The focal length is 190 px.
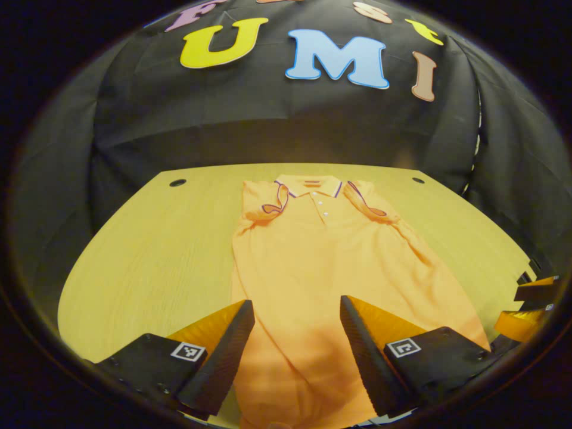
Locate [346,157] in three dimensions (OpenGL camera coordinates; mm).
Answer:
(238, 262, -700)

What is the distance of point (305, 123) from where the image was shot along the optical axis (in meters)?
0.62

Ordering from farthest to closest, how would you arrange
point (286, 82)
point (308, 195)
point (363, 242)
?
1. point (286, 82)
2. point (308, 195)
3. point (363, 242)

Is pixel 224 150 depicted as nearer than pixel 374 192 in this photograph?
No

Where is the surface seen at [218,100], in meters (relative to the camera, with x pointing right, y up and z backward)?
(-0.251, 0.467, -0.545)

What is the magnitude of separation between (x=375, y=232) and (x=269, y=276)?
8.36 inches

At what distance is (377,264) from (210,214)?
34.3cm

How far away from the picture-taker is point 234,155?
2.215ft

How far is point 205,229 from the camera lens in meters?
0.34

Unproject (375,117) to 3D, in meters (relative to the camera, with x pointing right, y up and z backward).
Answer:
(0.339, 0.429, -0.588)

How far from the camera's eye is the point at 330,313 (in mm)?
196

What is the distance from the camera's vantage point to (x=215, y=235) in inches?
12.96

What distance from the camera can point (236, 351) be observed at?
83mm

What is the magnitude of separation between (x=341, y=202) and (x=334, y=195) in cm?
3.5

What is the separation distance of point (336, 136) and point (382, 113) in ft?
0.75

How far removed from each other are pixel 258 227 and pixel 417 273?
28.5 centimetres

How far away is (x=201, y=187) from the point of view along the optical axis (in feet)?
1.68

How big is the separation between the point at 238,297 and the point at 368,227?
0.869 feet

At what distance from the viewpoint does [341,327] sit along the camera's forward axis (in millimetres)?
178

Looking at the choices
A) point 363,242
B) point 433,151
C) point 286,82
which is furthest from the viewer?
point 433,151

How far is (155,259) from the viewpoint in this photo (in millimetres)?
263

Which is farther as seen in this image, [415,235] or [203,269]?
[415,235]

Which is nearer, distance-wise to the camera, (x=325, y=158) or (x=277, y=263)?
(x=277, y=263)
